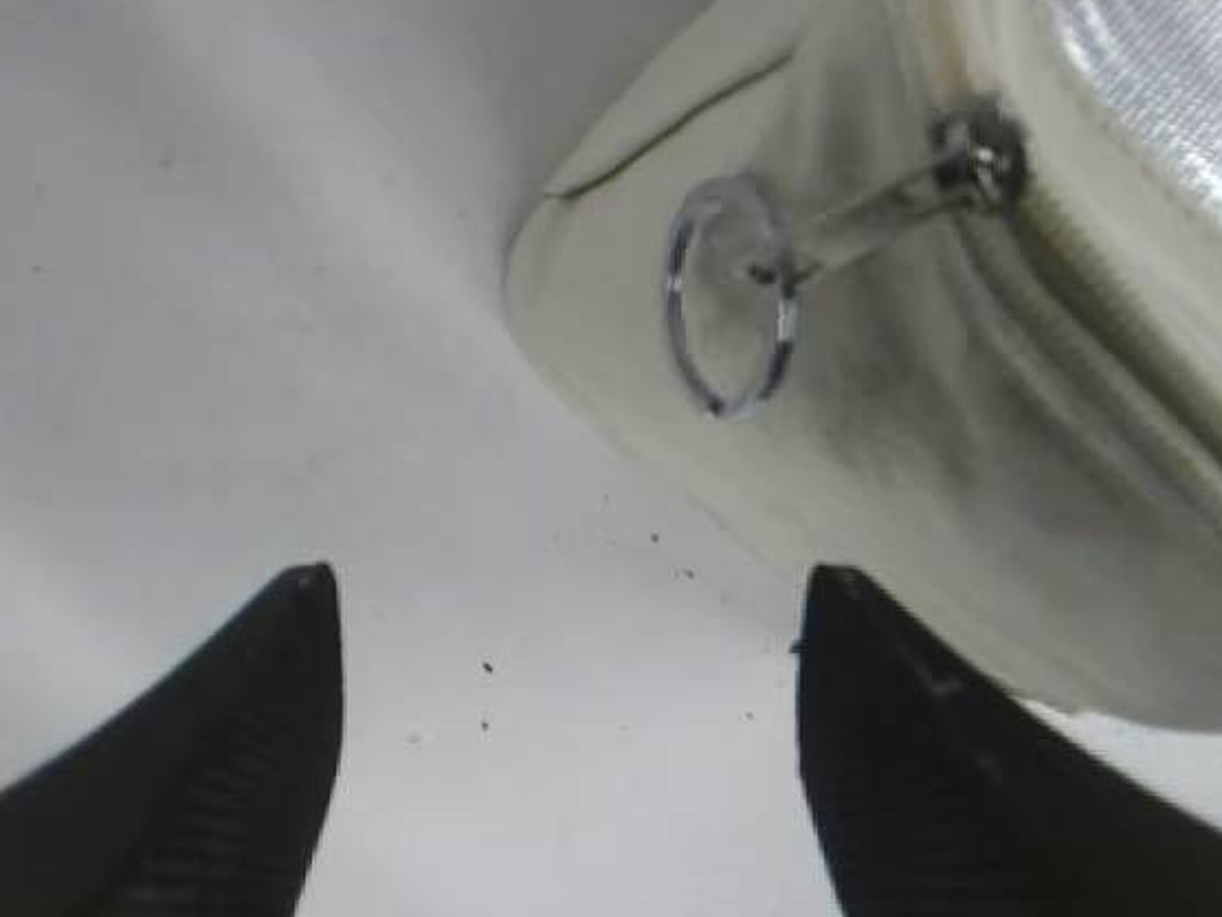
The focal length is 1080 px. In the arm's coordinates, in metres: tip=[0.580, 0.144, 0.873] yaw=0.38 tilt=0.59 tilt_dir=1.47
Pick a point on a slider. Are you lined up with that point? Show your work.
Slider: pixel (979, 161)
Spot straight below the gripper: (411, 598)
Gap right in the image ≈ 0.030 m
Gap up in the image ≈ 0.051 m
Image right, in the arm's axes = (cos(yaw), sin(yaw)) = (cos(0.38), sin(0.38)) = (0.929, 0.371)
Image up, in the arm's axes = (-sin(yaw), cos(yaw)) = (-0.371, 0.929)
Move = gap right × image right + gap up × image up = 0.030 × (0.929, 0.371) + 0.051 × (-0.371, 0.929) = (0.009, 0.059) m
Target = tip + move = (0.580, 0.144) + (0.009, 0.059) = (0.589, 0.203) m
Length of the move = √(0.009² + 0.059²) = 0.060 m
Lined up (within 0.02 m)? 0.060 ≥ 0.02, so no
